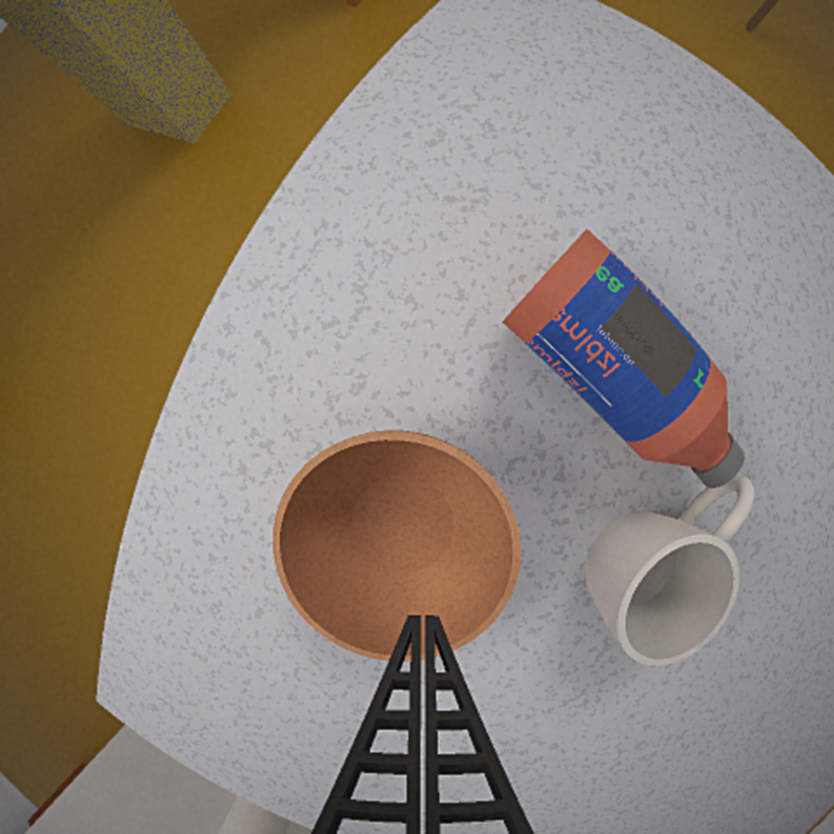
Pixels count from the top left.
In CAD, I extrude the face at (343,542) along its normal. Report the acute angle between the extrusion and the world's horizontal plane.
Around 50 deg.
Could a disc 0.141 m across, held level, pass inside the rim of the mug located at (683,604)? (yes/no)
No.
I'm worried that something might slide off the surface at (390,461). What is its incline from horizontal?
Around 44 deg.
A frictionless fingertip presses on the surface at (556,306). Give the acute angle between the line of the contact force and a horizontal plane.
Around 56 deg.
